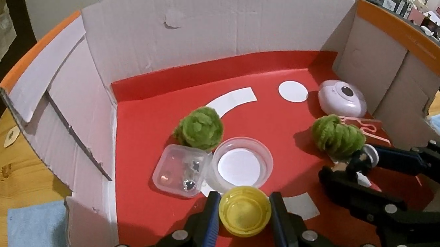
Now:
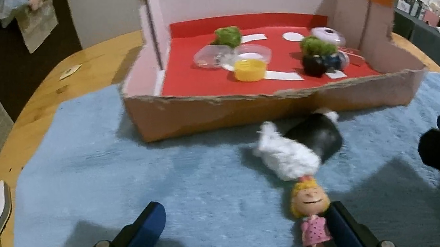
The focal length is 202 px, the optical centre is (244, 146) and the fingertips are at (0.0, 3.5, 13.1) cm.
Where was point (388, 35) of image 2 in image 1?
[425, 110]
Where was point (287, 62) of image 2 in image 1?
[294, 161]
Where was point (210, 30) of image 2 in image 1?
[175, 85]
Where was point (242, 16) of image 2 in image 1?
[220, 61]
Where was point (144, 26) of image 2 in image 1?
[58, 146]
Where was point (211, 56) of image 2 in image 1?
[180, 168]
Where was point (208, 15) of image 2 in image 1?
[169, 63]
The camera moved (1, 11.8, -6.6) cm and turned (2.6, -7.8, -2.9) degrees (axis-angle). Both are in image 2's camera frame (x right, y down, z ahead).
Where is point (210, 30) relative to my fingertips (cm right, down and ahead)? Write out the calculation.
In image 1: (175, 85)
Lens distortion: too large to triangulate
Depth by eye ≈ 26.0 cm
Right of the camera ≈ -5.1 cm
Down from the camera ≈ -17.3 cm
From the fingertips = (right, down, depth) - fingertips = (-5.1, -17.3, 26.0) - (0.0, 3.5, 13.1) = (-5.1, -20.8, 12.9) cm
Would closing now pinch that exact spot? no
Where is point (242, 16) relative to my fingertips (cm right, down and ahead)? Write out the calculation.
In image 1: (220, 61)
Lens distortion: too large to triangulate
Depth by eye ≈ 25.5 cm
Right of the camera ≈ -0.4 cm
Down from the camera ≈ -19.3 cm
From the fingertips = (right, down, depth) - fingertips = (-0.4, -19.3, 25.5) - (0.0, 3.5, 13.1) = (-0.4, -22.8, 12.4) cm
Would closing now pinch that exact spot? no
